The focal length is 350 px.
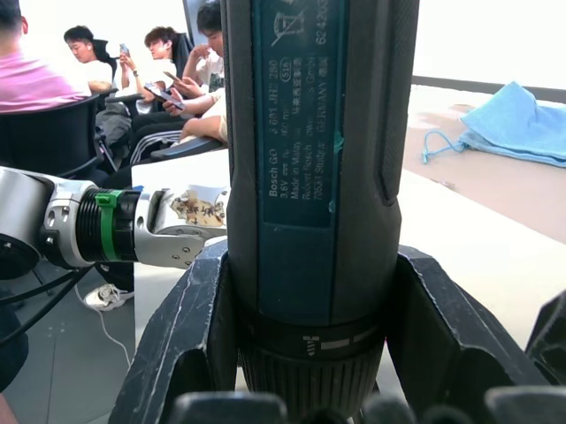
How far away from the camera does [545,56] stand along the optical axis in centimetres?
68.7

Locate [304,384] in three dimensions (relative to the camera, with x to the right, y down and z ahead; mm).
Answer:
(5, 39, 76)

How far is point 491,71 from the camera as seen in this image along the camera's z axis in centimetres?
79.7

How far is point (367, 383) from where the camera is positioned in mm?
85

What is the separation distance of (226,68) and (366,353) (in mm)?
67

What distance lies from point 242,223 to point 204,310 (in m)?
0.02

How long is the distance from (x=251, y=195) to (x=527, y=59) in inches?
35.22

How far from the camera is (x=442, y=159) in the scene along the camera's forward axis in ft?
1.70

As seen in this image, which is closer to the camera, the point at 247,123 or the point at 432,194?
the point at 247,123

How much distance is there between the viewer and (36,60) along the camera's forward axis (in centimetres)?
128.5

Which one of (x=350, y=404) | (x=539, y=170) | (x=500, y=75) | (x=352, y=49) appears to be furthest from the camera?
(x=500, y=75)

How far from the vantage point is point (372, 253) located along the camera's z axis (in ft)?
0.21

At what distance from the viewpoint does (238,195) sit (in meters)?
0.07

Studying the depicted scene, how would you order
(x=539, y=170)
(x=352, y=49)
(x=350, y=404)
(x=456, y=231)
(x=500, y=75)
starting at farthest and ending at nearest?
(x=500, y=75), (x=539, y=170), (x=456, y=231), (x=350, y=404), (x=352, y=49)

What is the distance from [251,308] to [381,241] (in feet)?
0.10

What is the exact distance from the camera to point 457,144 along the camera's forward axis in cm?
55.4

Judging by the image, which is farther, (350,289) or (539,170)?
(539,170)

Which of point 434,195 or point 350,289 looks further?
point 434,195

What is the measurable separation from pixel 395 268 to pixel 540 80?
0.85m

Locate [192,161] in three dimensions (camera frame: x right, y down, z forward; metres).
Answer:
(-0.171, -0.089, 0.648)

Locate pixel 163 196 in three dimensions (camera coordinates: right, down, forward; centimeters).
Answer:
(-9.2, -0.9, 26.5)

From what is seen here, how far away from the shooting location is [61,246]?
24.8 cm
